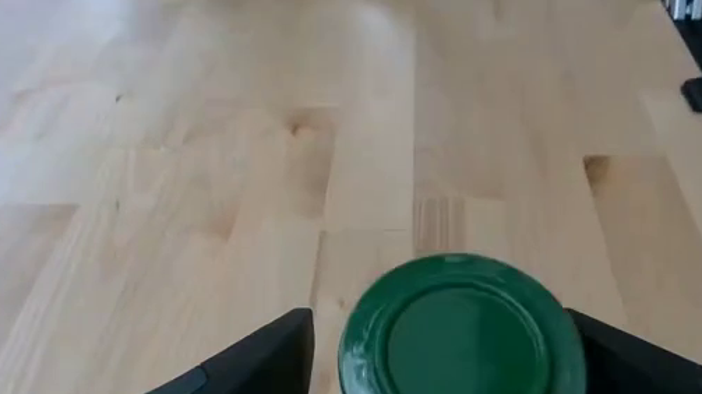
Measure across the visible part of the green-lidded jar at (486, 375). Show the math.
Real size ≈ 4.4 cm
Edges: (339, 375), (585, 375)
Apparent size = 585 - 339 = 246 px
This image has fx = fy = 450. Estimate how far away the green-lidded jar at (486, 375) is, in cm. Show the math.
Distance = focal length * real size / apparent size = 450 * 4.4 / 246 = 8.0 cm
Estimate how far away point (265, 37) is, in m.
0.338
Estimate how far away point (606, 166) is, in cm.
24.8
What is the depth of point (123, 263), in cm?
22.7
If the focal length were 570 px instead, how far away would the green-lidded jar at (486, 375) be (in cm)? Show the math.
Distance = focal length * real size / apparent size = 570 * 4.4 / 246 = 10.2 cm
